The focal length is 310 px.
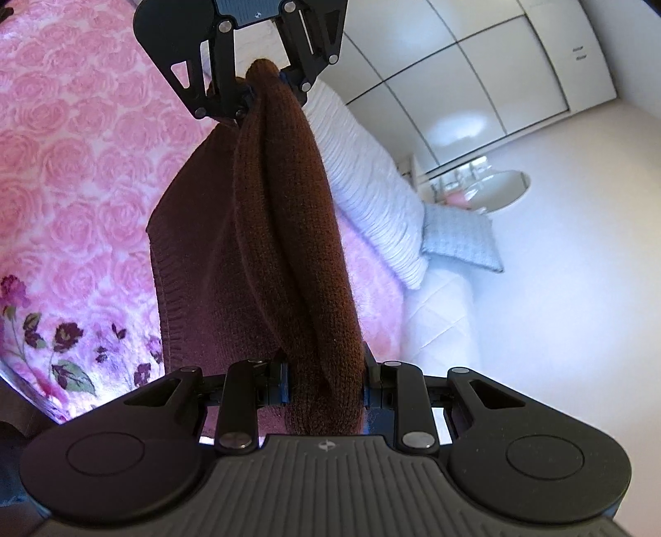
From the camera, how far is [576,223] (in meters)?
1.665

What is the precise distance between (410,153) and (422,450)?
6.530 ft

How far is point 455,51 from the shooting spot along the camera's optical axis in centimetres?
123.6

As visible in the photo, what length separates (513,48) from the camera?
1115 mm

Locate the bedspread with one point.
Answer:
(74, 157)

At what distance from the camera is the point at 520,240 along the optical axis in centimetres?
192.3

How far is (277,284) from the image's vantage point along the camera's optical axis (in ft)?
0.330

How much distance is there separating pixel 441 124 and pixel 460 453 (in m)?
1.947

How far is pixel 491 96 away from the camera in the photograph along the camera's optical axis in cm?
138.4

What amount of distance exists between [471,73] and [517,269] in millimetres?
1282

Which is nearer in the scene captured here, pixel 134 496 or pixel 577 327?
pixel 134 496

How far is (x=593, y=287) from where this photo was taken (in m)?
1.374

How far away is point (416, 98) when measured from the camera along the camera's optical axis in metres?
1.504

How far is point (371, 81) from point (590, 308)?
180.0 centimetres

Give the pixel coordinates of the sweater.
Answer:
(281, 231)

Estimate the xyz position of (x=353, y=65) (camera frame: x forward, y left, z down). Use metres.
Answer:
(1.405, -0.112, -1.230)

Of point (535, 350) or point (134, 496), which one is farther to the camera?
point (535, 350)

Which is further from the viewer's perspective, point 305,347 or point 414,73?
point 414,73

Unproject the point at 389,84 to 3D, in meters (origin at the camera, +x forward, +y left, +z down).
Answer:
(1.468, -0.319, -1.143)
